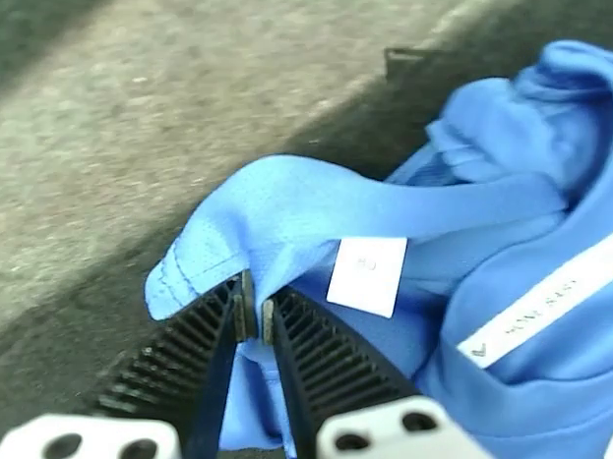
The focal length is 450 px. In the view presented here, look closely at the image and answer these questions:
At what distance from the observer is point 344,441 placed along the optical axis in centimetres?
7.6

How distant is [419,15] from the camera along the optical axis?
13.2cm

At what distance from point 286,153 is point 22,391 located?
16.5cm

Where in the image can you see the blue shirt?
(315, 197)

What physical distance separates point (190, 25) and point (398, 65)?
6.4 centimetres

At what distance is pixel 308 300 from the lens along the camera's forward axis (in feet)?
0.40

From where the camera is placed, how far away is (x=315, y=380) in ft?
0.30

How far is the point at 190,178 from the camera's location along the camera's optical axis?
15.5cm

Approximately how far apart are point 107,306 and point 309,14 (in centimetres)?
13.4

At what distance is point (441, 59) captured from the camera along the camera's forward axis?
0.14 m

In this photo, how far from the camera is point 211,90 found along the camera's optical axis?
0.14 m

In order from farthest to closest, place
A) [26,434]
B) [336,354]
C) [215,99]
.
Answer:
[215,99], [336,354], [26,434]

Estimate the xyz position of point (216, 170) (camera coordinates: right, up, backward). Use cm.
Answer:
(-3.1, 2.0, -15.4)

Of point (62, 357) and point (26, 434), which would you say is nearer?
point (26, 434)

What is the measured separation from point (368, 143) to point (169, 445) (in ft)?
0.36

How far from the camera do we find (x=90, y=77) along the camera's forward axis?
5.51 inches

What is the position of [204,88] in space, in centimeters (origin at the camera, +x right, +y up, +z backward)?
(-3.2, 4.4, -14.0)

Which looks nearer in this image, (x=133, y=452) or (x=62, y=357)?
(x=133, y=452)
